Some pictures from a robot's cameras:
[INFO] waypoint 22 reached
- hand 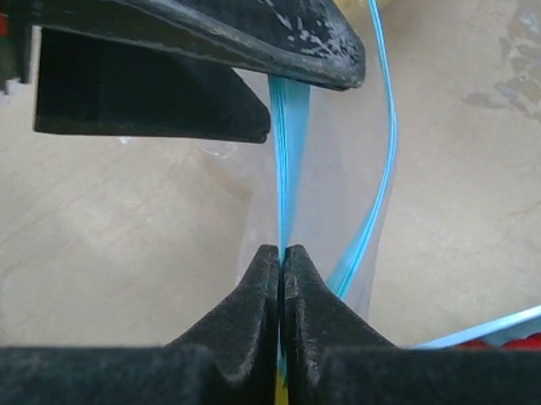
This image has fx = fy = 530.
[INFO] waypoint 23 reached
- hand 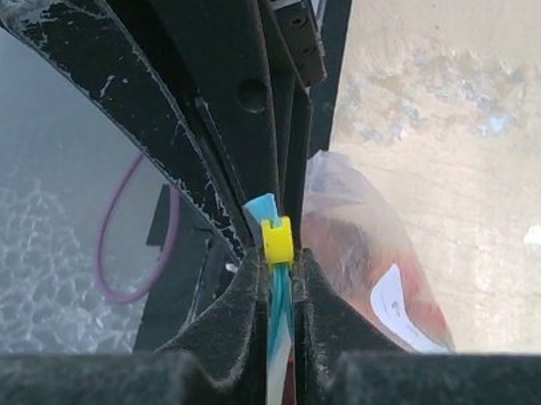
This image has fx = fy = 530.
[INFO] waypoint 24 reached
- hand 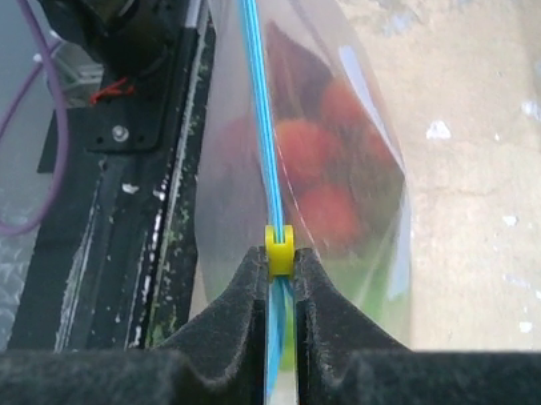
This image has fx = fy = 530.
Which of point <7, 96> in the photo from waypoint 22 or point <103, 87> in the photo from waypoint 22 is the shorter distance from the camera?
point <103, 87> in the photo from waypoint 22

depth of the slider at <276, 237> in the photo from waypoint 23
roughly 14.6 centimetres

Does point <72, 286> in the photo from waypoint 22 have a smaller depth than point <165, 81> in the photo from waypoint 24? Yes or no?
yes

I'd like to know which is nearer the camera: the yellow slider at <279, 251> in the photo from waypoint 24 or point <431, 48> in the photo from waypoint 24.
the yellow slider at <279, 251> in the photo from waypoint 24

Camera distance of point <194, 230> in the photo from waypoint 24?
roughly 42.1 centimetres

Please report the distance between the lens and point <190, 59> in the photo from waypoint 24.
roughly 48.1 centimetres

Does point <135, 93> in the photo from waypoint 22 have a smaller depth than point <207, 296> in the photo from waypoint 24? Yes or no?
yes

